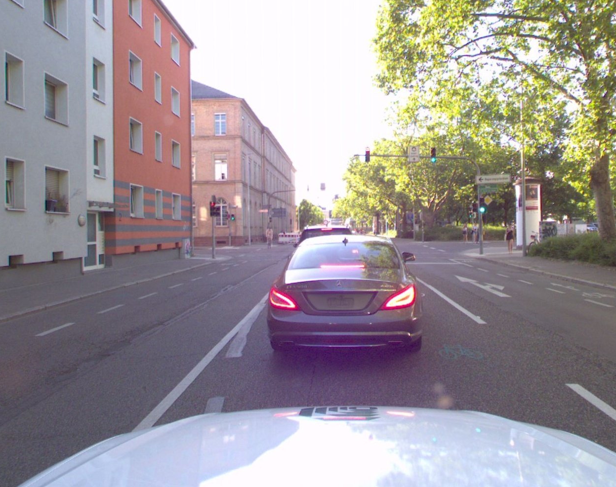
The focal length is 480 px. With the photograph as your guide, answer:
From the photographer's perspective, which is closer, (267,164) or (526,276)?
(526,276)

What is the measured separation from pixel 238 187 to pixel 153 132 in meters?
22.2

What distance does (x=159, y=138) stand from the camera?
2338 centimetres

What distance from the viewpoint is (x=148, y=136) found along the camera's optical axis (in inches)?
863

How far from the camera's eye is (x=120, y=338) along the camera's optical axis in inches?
291

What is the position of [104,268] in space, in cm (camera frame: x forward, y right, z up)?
(1847, -759, -89)

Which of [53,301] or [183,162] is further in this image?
[183,162]

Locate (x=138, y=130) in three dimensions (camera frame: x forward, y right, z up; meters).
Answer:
(21.14, -7.37, 4.90)

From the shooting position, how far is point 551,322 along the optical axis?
24.6 ft

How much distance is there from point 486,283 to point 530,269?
5.04 m

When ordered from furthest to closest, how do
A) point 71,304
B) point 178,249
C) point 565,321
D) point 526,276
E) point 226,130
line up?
point 226,130 → point 178,249 → point 526,276 → point 71,304 → point 565,321

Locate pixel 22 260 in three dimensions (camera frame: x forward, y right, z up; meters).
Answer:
(13.38, -7.68, -0.41)

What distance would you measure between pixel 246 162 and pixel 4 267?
35329 mm

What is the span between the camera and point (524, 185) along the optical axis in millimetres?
27252

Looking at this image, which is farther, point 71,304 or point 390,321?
point 71,304

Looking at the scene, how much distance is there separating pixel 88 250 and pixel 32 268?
2655 millimetres

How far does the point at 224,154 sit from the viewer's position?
148 feet

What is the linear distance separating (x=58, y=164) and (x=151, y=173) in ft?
23.7

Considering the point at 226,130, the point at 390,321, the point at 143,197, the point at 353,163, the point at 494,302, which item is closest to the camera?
the point at 390,321

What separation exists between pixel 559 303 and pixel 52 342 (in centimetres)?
910

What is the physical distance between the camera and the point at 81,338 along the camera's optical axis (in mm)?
7448

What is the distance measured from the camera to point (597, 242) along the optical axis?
16.2 metres

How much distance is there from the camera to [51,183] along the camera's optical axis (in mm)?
15141
